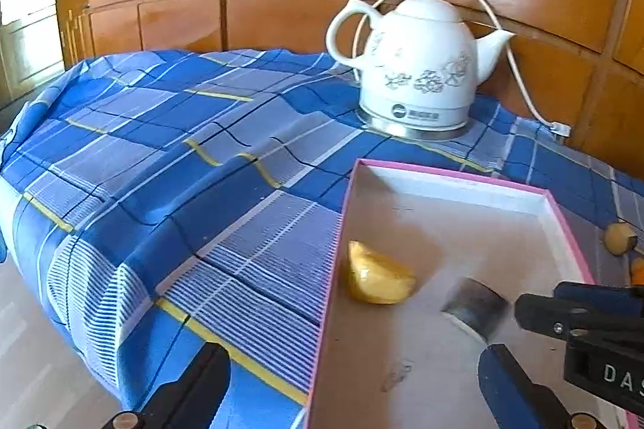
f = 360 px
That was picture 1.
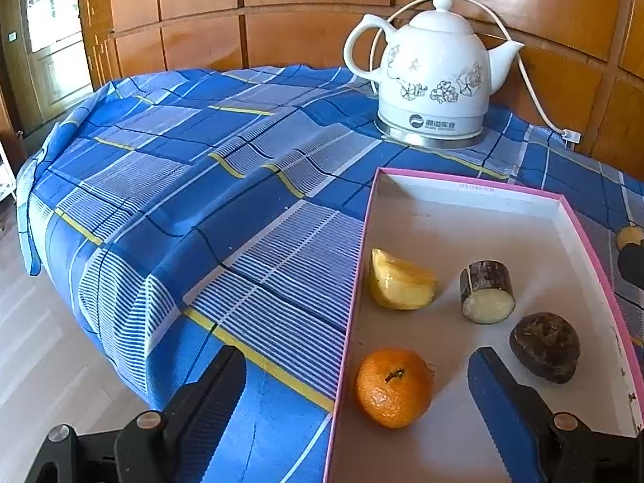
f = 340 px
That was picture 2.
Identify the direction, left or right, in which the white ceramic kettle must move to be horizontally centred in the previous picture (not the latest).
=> left
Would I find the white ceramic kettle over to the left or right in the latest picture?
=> right
